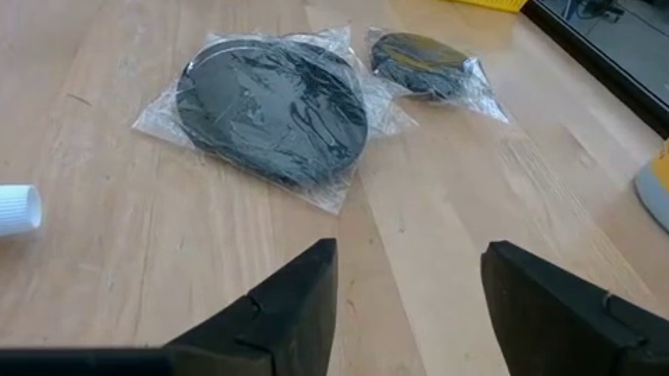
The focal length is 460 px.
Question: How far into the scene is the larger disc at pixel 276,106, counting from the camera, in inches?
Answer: Seen from the camera, the larger disc at pixel 276,106 lies at a depth of 9 inches.

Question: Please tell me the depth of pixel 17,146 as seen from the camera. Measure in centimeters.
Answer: Along the camera's viewing axis, pixel 17,146 is 19 centimeters out.

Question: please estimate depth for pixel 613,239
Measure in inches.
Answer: Looking through the camera, pixel 613,239 is about 10 inches away.

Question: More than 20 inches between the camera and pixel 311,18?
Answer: no

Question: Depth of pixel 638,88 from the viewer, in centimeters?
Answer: In this image, the depth of pixel 638,88 is roughly 41 centimeters.

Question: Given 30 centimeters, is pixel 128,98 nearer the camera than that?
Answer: yes

